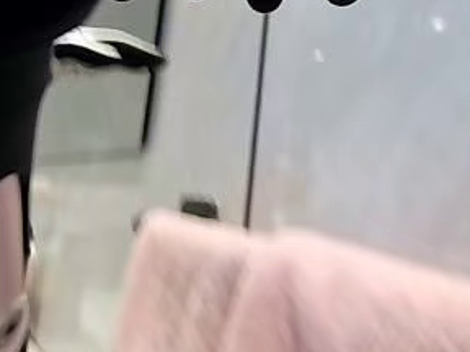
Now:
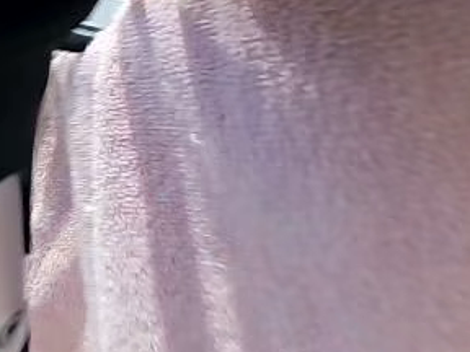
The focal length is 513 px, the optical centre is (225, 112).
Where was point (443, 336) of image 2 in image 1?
out of view
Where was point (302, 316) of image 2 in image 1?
out of view
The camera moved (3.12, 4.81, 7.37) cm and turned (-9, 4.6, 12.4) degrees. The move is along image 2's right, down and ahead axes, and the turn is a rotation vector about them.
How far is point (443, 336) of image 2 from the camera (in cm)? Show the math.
Match in image 1: out of view, so can't triangulate
Depth by eye: about 10.4 cm
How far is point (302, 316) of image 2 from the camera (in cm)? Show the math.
Match in image 1: out of view, so can't triangulate
Depth by eye: about 12.8 cm
